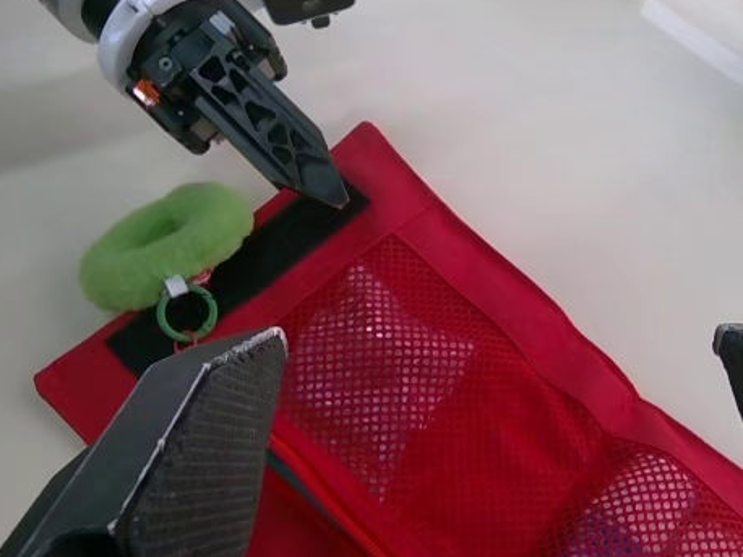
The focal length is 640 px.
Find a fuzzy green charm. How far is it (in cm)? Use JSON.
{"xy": [195, 228], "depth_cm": 27.5}
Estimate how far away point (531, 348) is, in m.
0.304
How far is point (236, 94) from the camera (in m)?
0.271
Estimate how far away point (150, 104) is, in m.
0.274
